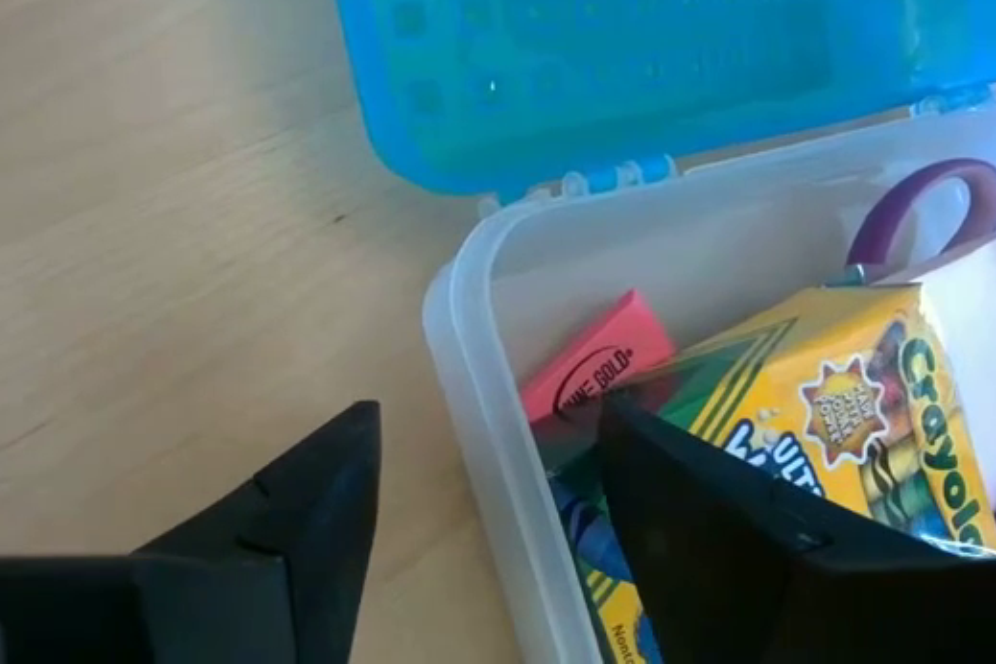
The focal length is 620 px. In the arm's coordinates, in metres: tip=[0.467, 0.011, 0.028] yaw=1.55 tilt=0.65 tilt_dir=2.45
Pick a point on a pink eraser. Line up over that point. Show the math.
Pink eraser: at (620, 346)
Spot straight below the gripper: (419, 430)
Gap right in the image ≈ 0.042 m
Gap up in the image ≈ 0.019 m
Image right, in the arm's axes = (cos(yaw), sin(yaw)) = (cos(1.55), sin(1.55)) = (0.021, 1.000)
Image up, in the arm's axes = (-sin(yaw), cos(yaw)) = (-1.000, 0.021)
Move = gap right × image right + gap up × image up = 0.042 × (0.021, 1.000) + 0.019 × (-1.000, 0.021) = (-0.018, 0.042) m
New position = tip + move = (0.467, 0.011) + (-0.018, 0.042) = (0.449, 0.053) m
Length of the move = √((-0.018)² + 0.042²) = 0.046 m
Already lined up (within 0.02 m)? 0.046 ≥ 0.02, so no
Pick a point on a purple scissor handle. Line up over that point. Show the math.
Purple scissor handle: at (979, 173)
Spot straight below the gripper: (419, 430)
Gap right in the image ≈ 0.174 m
Gap up in the image ≈ 0.077 m
Image right, in the arm's axes = (cos(yaw), sin(yaw)) = (cos(1.55), sin(1.55)) = (0.021, 1.000)
Image up, in the arm's axes = (-sin(yaw), cos(yaw)) = (-1.000, 0.021)
Move = gap right × image right + gap up × image up = 0.174 × (0.021, 1.000) + 0.077 × (-1.000, 0.021) = (-0.073, 0.176) m
New position = tip + move = (0.467, 0.011) + (-0.073, 0.176) = (0.394, 0.187) m
Length of the move = √((-0.073)² + 0.176²) = 0.191 m
Already lined up (within 0.02 m)? 0.191 ≥ 0.02, so no
